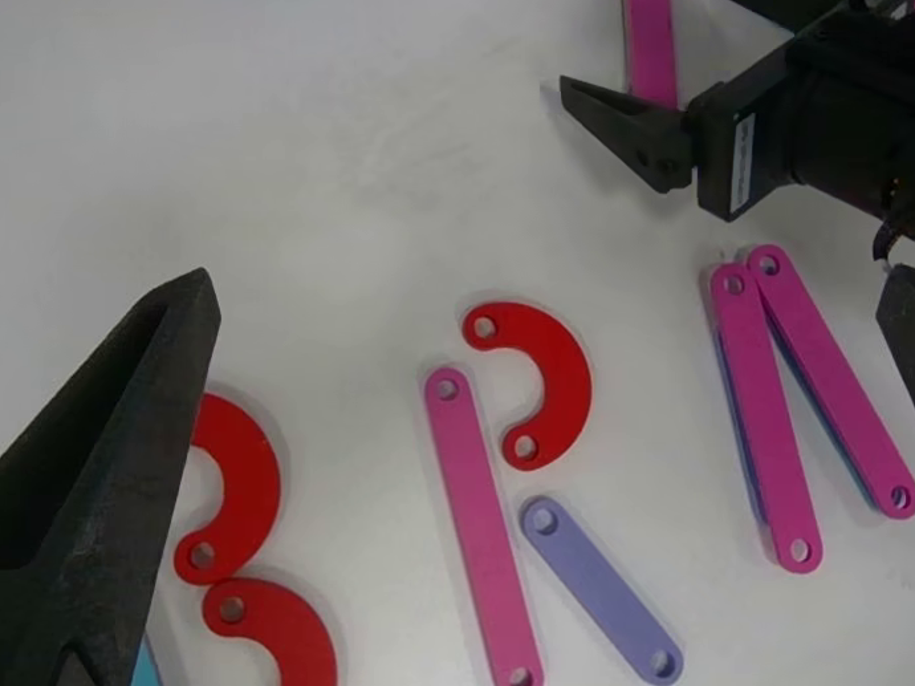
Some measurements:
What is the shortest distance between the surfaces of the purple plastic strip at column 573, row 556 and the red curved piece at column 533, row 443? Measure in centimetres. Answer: 1
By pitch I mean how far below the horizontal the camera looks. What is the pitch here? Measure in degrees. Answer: 75
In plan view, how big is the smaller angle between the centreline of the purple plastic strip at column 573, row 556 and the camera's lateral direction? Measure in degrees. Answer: 51
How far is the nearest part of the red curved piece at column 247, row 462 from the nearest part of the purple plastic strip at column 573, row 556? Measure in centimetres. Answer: 9
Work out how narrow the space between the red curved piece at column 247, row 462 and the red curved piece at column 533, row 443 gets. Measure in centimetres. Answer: 9
